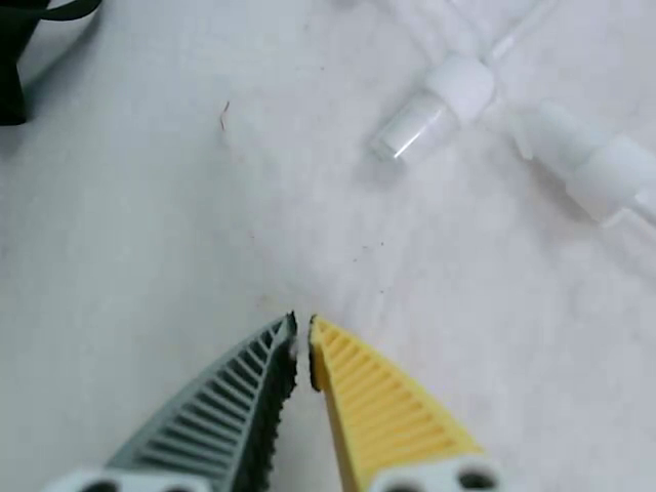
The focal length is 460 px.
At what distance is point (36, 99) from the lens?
9.20 inches

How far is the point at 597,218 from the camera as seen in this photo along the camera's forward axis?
0.14 meters

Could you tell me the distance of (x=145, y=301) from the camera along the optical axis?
0.609 feet

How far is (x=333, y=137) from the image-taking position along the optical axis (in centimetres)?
18.7

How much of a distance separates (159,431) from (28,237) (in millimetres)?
165

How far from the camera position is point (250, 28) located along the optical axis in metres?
0.21

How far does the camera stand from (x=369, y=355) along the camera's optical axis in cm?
11.5

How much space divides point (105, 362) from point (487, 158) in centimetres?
16.5

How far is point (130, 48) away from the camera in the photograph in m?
0.23

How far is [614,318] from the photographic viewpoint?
0.473 ft

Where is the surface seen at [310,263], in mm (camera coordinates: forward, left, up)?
(174, 7, -6)

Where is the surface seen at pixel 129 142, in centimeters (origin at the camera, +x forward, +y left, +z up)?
(21.1, 9.0, 4.8)

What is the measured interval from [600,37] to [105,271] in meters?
0.21

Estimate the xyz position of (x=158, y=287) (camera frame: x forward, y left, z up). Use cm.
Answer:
(18.6, 6.8, -1.6)

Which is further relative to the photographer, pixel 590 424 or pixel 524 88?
pixel 524 88

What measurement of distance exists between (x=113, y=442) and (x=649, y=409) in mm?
179

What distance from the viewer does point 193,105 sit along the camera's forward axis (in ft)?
0.69

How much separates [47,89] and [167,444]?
0.719ft

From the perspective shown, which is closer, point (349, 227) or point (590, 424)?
point (590, 424)

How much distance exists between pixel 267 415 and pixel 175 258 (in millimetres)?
106

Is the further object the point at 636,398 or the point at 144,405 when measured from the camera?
the point at 144,405
